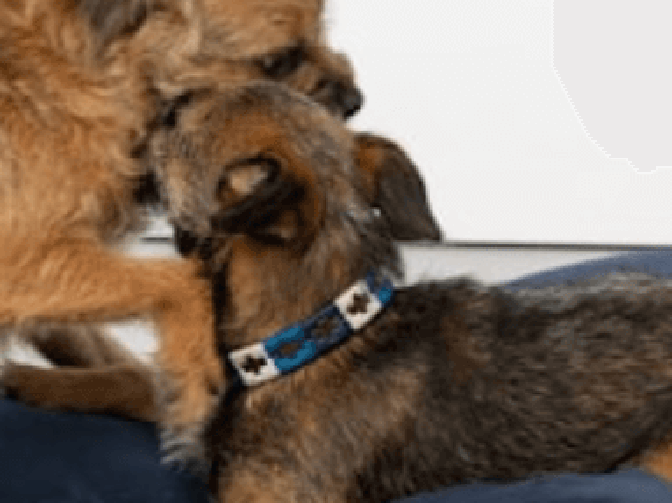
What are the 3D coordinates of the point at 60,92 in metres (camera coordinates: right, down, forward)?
(-0.42, -0.24, 4.88)

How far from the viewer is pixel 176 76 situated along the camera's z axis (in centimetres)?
488

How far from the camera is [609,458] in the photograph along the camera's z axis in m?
4.51

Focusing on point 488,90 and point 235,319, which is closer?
point 235,319

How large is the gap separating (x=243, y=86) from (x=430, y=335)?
44 centimetres

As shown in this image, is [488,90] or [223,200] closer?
[223,200]

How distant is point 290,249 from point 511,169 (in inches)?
177

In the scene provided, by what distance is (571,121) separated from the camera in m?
8.89

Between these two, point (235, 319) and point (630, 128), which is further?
point (630, 128)

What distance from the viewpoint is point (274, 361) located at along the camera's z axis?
447 cm

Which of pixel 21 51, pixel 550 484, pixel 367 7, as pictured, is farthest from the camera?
pixel 367 7

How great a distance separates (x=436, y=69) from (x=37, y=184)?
13.7 ft

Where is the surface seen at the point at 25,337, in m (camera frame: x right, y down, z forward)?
(-0.49, 0.14, 5.02)

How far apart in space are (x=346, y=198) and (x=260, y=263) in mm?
155

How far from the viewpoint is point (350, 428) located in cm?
446

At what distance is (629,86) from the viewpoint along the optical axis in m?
8.84

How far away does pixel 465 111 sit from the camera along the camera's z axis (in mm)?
8902

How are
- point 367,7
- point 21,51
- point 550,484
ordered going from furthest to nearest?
point 367,7, point 21,51, point 550,484

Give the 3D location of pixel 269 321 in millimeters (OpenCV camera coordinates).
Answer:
(-94, 99, 4487)

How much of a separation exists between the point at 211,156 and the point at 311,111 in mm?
161

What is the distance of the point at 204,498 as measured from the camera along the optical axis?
15.5 ft

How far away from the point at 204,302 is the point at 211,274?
0.07 m

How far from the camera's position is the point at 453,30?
887 centimetres
